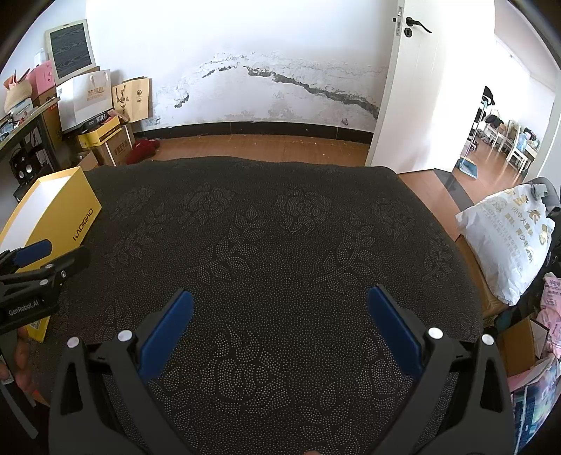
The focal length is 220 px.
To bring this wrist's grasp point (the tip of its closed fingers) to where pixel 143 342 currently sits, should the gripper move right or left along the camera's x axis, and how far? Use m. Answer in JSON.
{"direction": "left", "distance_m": 0.053}

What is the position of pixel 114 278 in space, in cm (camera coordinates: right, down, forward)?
(-24.4, 7.2, 23.8)

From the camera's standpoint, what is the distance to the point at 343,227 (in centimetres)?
32.0

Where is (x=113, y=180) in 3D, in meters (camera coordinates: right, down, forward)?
(-0.408, -0.119, 0.393)

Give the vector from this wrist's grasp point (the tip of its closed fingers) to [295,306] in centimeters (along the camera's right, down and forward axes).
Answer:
(1.4, 5.2, 10.7)

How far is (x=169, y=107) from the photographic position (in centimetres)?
130.7

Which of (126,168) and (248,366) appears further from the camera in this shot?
(126,168)

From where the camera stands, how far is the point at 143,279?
0.800 ft

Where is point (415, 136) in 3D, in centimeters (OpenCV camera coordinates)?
(81.3, -56.3, 103.2)

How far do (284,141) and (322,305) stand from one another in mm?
1397

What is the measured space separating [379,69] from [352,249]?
4.823ft

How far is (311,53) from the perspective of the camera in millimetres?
1032

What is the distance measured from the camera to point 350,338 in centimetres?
20.9

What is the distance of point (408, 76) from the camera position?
70.9cm

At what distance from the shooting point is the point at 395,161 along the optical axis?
3.745 feet

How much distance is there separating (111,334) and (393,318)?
11.91 inches

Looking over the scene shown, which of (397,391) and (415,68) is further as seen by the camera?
(415,68)

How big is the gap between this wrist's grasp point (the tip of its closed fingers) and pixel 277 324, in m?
0.115

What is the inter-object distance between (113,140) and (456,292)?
5.875 ft

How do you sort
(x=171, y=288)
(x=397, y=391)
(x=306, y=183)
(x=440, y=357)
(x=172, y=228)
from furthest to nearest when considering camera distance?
(x=306, y=183) → (x=172, y=228) → (x=171, y=288) → (x=397, y=391) → (x=440, y=357)

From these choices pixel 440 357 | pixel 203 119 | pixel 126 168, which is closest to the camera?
pixel 440 357

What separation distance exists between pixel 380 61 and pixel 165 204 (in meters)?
1.551

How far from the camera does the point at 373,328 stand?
216 mm

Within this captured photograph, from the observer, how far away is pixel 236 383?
0.174 metres

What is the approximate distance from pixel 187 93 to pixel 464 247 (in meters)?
1.866

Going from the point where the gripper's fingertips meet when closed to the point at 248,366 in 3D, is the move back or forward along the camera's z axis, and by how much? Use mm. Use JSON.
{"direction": "forward", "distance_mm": 58}
